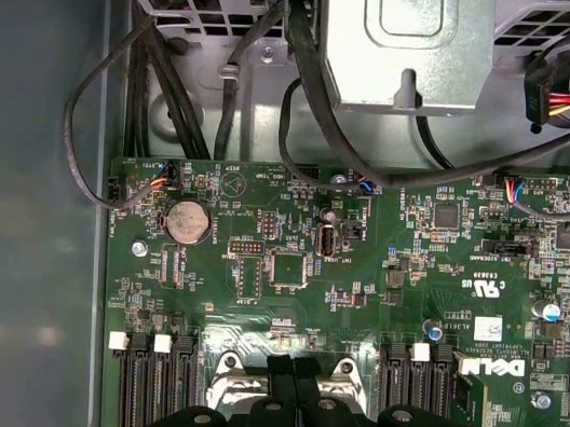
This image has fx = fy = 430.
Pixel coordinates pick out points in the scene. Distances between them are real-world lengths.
Euclidean the point at [297, 10]–the point at [483, 373]	0.183m
greater camera distance (the point at [145, 209], the point at [8, 21])	The point at [145, 209]
distance the point at [225, 354] to the point at [8, 21]	0.159m
depth to the point at [483, 373]	0.208m
